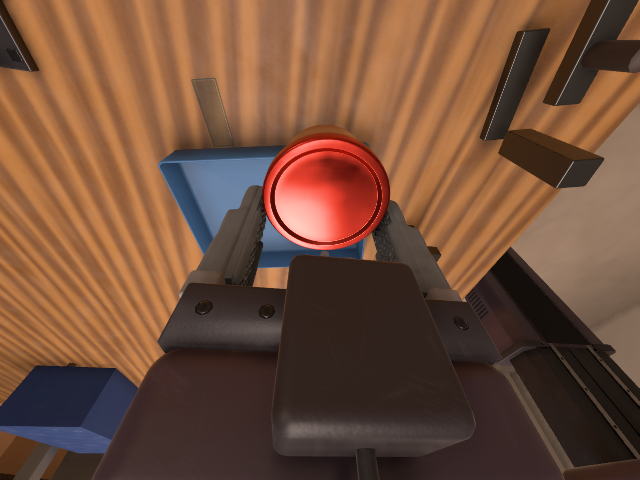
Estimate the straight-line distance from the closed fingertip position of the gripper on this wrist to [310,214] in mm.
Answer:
18

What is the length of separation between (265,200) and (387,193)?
0.070 meters

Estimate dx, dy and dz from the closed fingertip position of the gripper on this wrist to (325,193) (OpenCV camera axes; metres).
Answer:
(0.002, -0.007, -0.026)

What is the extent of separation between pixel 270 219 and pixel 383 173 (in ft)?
0.231

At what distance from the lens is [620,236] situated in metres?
1.511

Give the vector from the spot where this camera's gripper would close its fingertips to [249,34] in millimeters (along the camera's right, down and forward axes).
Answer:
(-84, -219, 111)

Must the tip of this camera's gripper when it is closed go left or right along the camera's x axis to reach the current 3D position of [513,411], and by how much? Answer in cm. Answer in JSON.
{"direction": "right", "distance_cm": 4.5}

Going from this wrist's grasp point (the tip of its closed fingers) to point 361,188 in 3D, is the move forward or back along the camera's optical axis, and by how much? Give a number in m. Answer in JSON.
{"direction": "back", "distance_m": 0.027}

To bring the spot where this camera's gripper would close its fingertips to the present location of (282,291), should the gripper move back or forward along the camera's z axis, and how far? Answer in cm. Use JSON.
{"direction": "back", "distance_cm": 8.3}

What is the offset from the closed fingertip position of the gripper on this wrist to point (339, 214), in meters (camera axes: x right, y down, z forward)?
(0.010, 0.004, -0.016)

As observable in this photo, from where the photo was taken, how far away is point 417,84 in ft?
0.989

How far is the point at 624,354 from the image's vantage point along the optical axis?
2.054m

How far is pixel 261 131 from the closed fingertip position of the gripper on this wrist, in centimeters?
24.3

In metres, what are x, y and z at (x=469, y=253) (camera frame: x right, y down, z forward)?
(0.328, 0.030, 0.504)

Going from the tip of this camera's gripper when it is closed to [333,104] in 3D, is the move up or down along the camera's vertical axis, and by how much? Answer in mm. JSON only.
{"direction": "up", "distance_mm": 166}

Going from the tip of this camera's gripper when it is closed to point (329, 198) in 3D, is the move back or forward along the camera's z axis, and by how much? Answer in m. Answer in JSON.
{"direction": "back", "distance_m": 0.023}

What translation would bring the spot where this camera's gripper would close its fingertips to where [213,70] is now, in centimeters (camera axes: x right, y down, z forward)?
(-13.6, -19.3, 13.2)

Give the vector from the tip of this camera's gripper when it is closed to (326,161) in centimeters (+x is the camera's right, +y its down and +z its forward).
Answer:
(0.2, -2.1, -3.8)

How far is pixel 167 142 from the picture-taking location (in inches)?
13.59

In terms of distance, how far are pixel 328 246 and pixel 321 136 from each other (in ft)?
0.231
